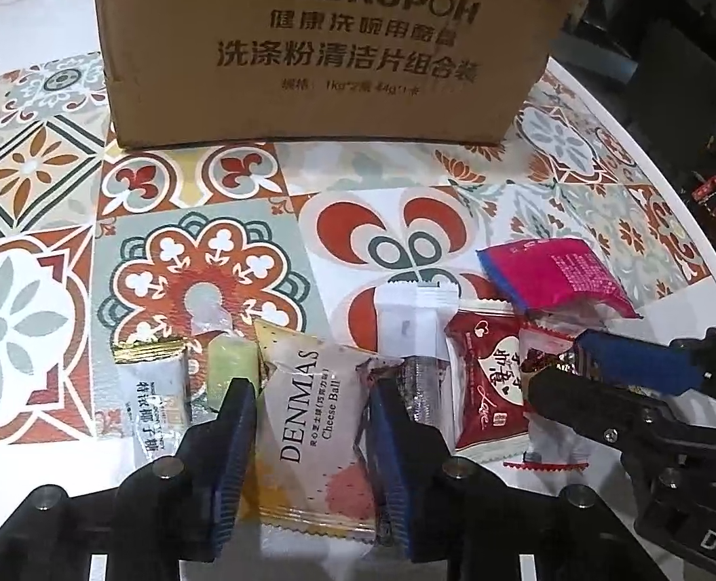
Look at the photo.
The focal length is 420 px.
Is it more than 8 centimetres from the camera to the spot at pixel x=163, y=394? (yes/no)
Yes.
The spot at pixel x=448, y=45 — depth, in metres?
Approximately 0.179 metres.
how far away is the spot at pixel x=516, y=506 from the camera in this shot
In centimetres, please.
Approximately 7.0 centimetres.
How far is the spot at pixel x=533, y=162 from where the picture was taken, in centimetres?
Approximately 26.0 centimetres.
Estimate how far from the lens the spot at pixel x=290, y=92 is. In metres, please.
Approximately 0.183 metres.
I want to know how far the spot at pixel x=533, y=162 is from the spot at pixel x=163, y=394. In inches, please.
Approximately 10.3 inches.
